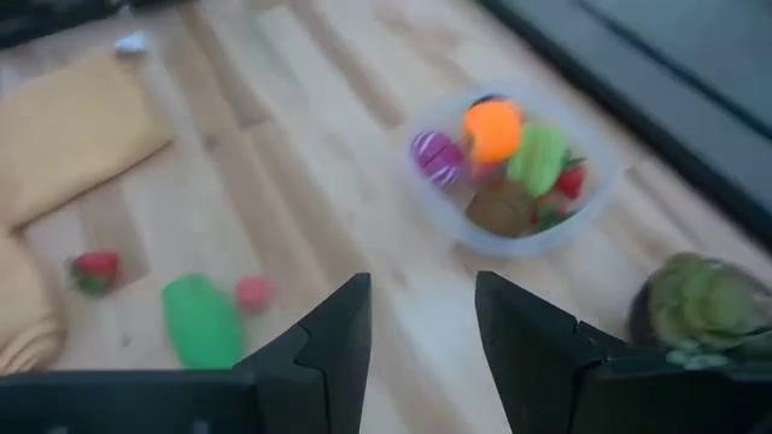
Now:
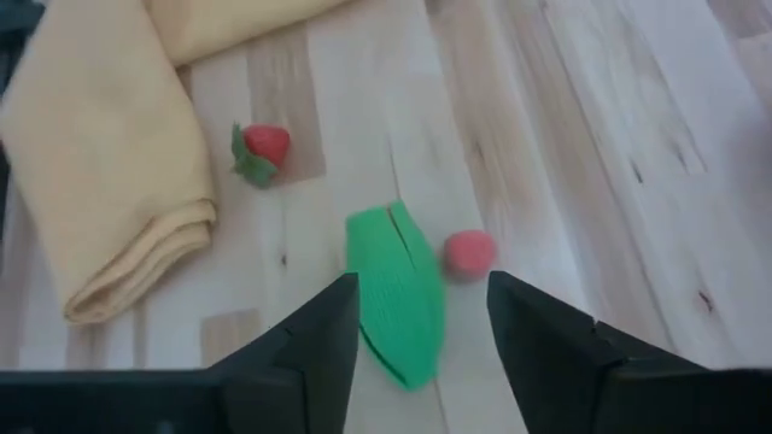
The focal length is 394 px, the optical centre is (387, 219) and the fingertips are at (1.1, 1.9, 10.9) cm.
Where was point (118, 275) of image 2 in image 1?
out of view
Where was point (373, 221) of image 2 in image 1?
[178, 287]
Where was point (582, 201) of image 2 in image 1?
[322, 243]
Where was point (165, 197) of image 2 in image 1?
[15, 320]
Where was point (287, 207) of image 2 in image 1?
[123, 304]
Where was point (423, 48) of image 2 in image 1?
[207, 176]
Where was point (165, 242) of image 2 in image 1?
[21, 353]
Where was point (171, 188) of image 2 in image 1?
[19, 314]
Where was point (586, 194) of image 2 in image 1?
[324, 238]
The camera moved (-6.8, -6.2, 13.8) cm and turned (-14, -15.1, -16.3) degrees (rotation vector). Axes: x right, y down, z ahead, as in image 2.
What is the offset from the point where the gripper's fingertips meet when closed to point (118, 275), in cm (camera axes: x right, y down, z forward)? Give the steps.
Same point in image 1: out of view, so can't triangulate
Depth ≈ 22.5 cm
Right of the camera = (x − centre x) × depth ÷ focal length = (118 − 387) × 22.5 ÷ 394 = -15.4 cm
Down from the camera = (y − centre y) × depth ÷ focal length = (275 − 219) × 22.5 ÷ 394 = 3.2 cm
From the fingertips = (right, down, depth) − fingertips = (-15.4, 3.2, 22.5) − (1.1, 1.9, 10.9) = (-16.5, 1.3, 11.6) cm
Is that point where the fingertips would close? no
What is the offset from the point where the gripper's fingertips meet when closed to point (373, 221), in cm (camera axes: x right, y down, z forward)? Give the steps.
Same point in image 1: (178, 287)
Lens distortion: small
With the camera's turn undone = (178, 287) rotated by (14, 15.1, 16.3) degrees = (299, 147)
Parallax in x = 299 − 373 = -74 px
Pixels from centre = 299 − 387 = -88 px
Depth = (focal length × move right − pixels from centre × move ahead) ÷ parallax = (394 × (-6.8) − (-88) × 13.8) ÷ (-74) = (-2679.2 − (-1214.4)) ÷ (-74) = -1464.8 ÷ (-74) = 19.8 cm
Right of the camera = (x − centre x) × depth ÷ focal length = (373 − 387) × 19.8 ÷ 394 = -0.7 cm
Down from the camera = (y − centre y) × depth ÷ focal length = (221 − 219) × 19.8 ÷ 394 = 0.1 cm
From the fingertips = (right, down, depth) − fingertips = (-0.7, 0.1, 19.8) − (1.1, 1.9, 10.9) = (-1.8, -1.8, 8.9) cm
Is that point where the fingertips would close? no
